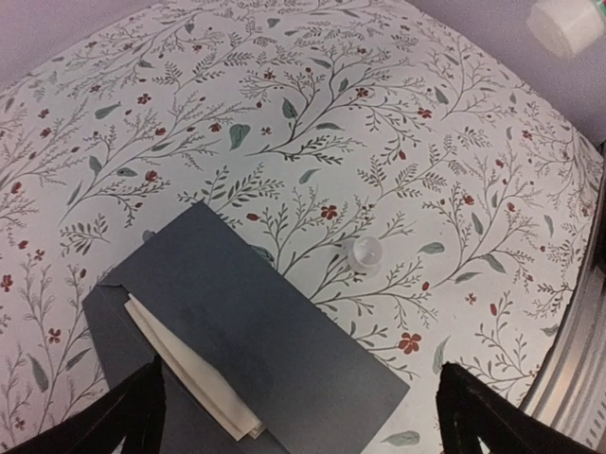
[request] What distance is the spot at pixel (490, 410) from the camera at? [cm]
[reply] Looks like 6.1 cm.
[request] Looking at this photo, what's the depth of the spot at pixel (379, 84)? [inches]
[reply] 13.8 in or so.
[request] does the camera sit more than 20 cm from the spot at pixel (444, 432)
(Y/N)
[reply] N.
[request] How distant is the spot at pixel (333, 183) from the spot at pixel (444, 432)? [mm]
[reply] Approximately 223 mm.
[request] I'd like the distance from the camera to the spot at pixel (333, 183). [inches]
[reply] Looks like 11.0 in.
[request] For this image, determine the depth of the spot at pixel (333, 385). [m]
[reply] Somewhere near 0.199 m.
